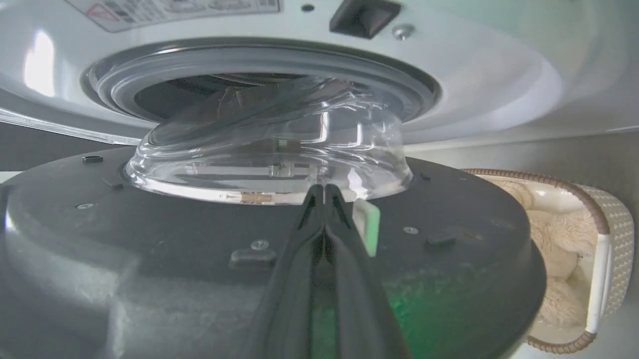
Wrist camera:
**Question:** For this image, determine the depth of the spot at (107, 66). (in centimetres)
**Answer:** ~14.1 centimetres

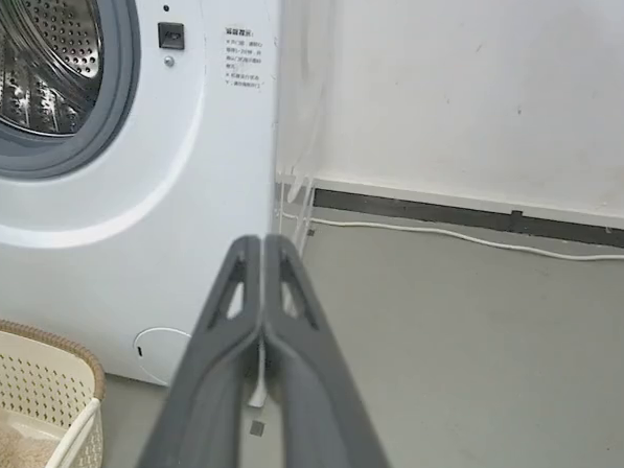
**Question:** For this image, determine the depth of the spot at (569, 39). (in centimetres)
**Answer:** ~86.2 centimetres

